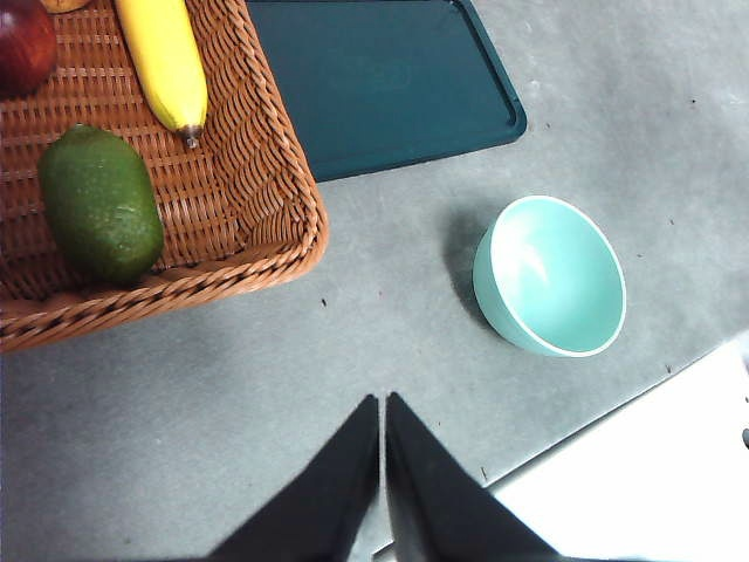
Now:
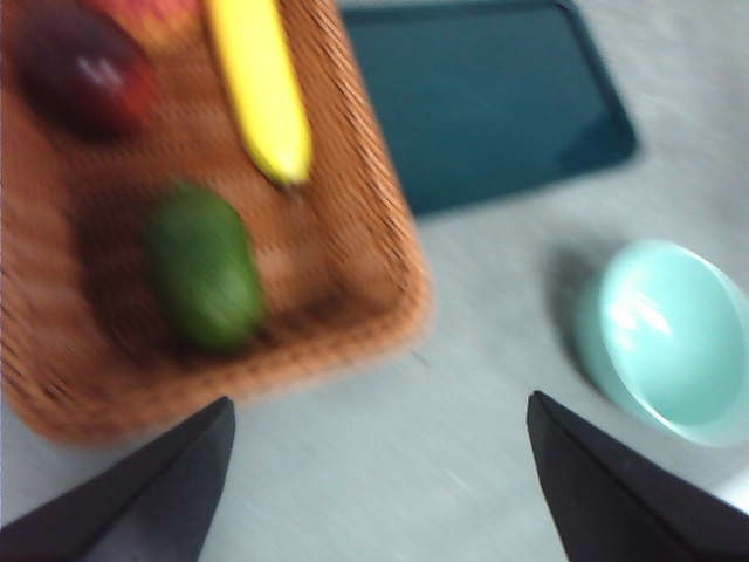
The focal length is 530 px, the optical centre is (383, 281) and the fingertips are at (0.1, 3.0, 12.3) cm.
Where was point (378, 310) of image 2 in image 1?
[275, 245]
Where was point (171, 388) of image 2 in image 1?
[67, 313]
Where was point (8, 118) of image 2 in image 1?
out of view
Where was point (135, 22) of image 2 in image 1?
out of view
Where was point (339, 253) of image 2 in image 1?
[238, 196]
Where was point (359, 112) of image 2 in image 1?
[257, 66]
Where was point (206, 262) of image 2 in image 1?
[105, 195]
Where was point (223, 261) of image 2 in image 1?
[122, 194]
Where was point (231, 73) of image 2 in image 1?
[133, 28]
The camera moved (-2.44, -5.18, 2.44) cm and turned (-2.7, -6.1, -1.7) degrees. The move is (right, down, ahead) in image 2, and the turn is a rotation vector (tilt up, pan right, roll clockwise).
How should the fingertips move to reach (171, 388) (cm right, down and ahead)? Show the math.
In image 1: (67, 313)
Lens distortion: small
Corrected for the turn = (67, 313) rotated by (2.7, 6.1, 1.7) degrees = (139, 279)
Parallax in y = 279 - 388 = -109 px
Pixels from centre = 279 - 281 = -2 px
Depth = (focal length * move down - pixels from centre * move ahead) / parallax = (530 * (-5.18) - (-2) * 2.44) / (-109) = (-2745.4 - (-4.88)) / (-109) = -2740.52 / (-109) = 25.1 cm
Right of the camera = (x - centre x) * depth / focal length = (171 - 383) * 25.1 / 530 = -10.0 cm
Down from the camera = (y - centre y) * depth / focal length = (388 - 281) * 25.1 / 530 = 5.1 cm
Offset = (right, down, depth) - fingertips = (-10.0, 5.1, 25.1) - (0.1, 3.0, 12.3) = (-10.1, 2.1, 12.8) cm
Would the fingertips close on that exact spot? no
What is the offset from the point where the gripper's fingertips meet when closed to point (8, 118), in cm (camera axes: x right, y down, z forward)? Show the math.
In image 1: out of view, so can't triangulate
Depth: about 25.3 cm
Right of the camera = (x - centre x) * depth / focal length = (8 - 383) * 25.3 / 530 = -17.9 cm
Down from the camera = (y - centre y) * depth / focal length = (118 - 281) * 25.3 / 530 = -7.8 cm
Offset = (right, down, depth) - fingertips = (-17.9, -7.8, 25.3) - (0.1, 3.0, 12.3) = (-18.0, -10.8, 13.0) cm
Would the fingertips close on that exact spot? no
